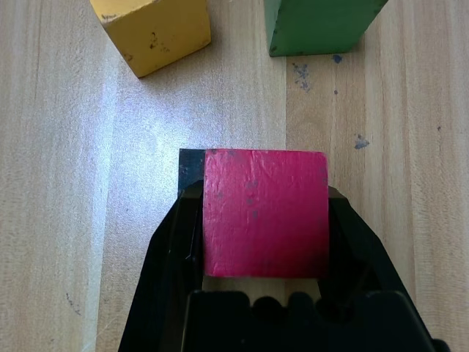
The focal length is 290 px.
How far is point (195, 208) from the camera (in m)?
0.098
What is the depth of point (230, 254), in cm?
9.2
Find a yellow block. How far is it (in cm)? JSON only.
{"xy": [154, 33], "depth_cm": 11.9}
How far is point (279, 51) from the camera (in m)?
0.137
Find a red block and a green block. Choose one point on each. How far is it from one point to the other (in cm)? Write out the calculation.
Red block: pixel (266, 203), depth ≈ 9.4 cm
Green block: pixel (303, 27), depth ≈ 12.3 cm
Offset in the image plane ≈ 7.5 cm
Depth offset = 12.3 - 9.4 = 2.9 cm
Straight-line distance = sqrt(offset in the image plane^2 + depth offset^2) = sqrt(7.5^2 + 2.9^2) = 8.0 cm
